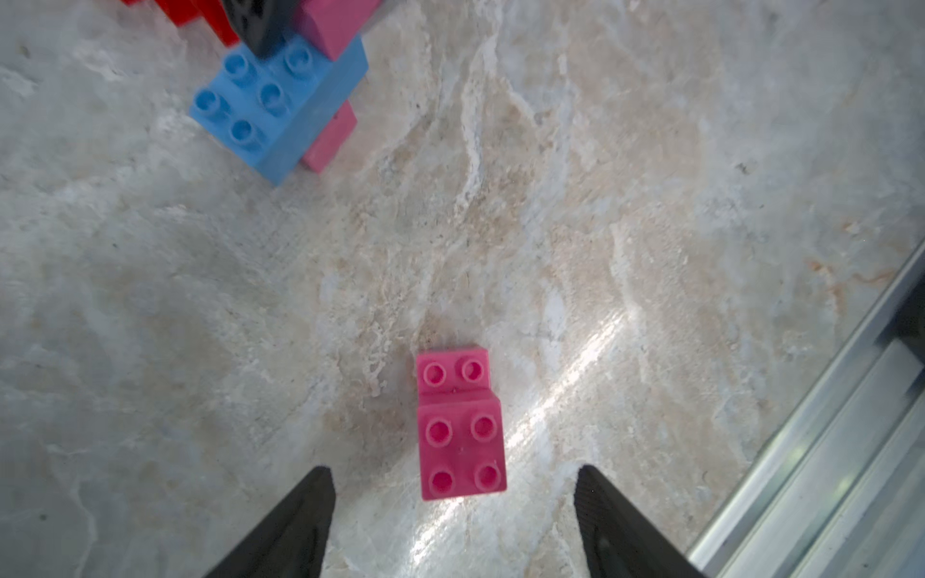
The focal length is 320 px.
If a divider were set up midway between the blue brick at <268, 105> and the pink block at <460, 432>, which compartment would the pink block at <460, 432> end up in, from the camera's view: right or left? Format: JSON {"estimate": "right"}
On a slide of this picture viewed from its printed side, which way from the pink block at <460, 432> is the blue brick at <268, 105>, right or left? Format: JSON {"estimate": "left"}
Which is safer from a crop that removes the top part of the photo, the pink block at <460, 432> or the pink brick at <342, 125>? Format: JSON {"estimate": "the pink block"}
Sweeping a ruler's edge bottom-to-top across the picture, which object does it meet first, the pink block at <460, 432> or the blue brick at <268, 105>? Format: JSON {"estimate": "the pink block"}
